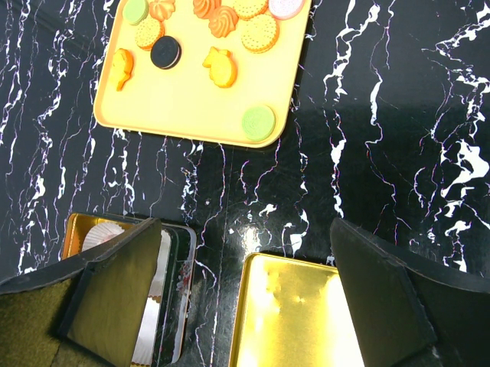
Question: For someone behind the camera facing the same way, is the round black cookie located at <165, 50> on their right-hand side?
Answer: No

Question: From the wrist camera's view, if the gripper slides right, is it moving toward or away from the round black cookie located at <165, 50>?
Answer: Away from

